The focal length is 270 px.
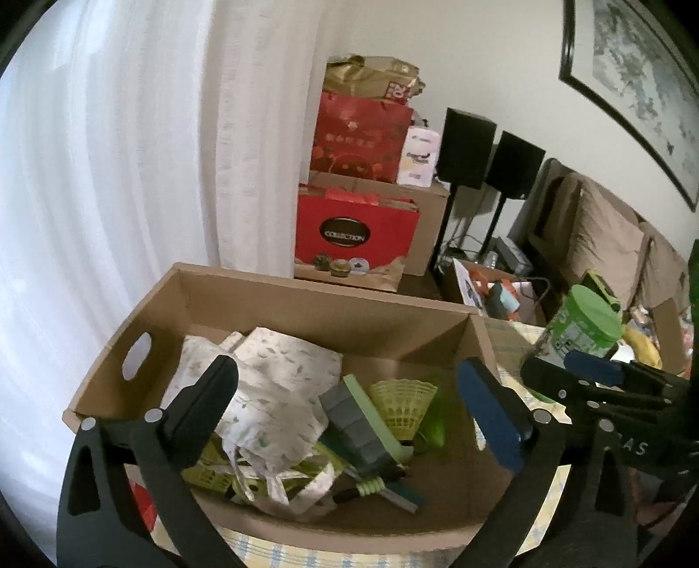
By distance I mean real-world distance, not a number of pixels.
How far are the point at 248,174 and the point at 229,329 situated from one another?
0.632 ft

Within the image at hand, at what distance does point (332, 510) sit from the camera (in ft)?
0.562

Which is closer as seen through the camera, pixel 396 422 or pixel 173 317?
pixel 396 422

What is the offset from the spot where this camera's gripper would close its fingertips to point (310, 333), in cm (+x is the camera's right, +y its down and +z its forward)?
(-4.3, 2.5, 17.6)

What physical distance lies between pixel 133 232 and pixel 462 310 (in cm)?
38.5

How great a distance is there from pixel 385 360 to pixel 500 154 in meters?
0.861

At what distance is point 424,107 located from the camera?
80.9cm

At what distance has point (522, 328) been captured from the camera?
0.401 m

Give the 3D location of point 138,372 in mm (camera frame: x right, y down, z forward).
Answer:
(-231, 100, 218)

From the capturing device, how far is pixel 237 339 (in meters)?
0.309

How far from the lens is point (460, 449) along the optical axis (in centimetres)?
22.3

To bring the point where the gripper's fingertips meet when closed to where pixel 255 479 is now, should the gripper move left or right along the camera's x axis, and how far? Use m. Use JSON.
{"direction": "left", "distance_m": 0.069}

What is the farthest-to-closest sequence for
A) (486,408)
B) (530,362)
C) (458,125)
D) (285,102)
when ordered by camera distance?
(458,125) → (285,102) → (530,362) → (486,408)

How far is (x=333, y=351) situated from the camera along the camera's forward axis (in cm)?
30.9

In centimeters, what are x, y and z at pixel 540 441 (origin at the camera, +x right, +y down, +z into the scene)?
(5.5, 4.5, 5.2)

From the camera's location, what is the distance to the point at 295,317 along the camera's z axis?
0.971ft

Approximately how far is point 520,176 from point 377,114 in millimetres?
565

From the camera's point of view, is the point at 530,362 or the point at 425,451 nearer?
the point at 530,362

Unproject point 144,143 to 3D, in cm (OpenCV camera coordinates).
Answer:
(-20.8, -14.1, 19.0)

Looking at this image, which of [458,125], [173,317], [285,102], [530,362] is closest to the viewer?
[530,362]

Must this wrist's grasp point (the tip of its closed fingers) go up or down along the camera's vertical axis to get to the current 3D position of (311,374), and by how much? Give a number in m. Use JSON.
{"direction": "down", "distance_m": 0.066}

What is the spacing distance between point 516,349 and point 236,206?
448 millimetres

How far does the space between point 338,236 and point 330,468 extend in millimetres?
517

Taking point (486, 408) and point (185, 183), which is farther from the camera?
point (185, 183)

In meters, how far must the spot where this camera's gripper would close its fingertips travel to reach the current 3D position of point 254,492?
0.144

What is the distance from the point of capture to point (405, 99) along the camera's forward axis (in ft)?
1.740

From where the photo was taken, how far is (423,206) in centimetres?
66.2
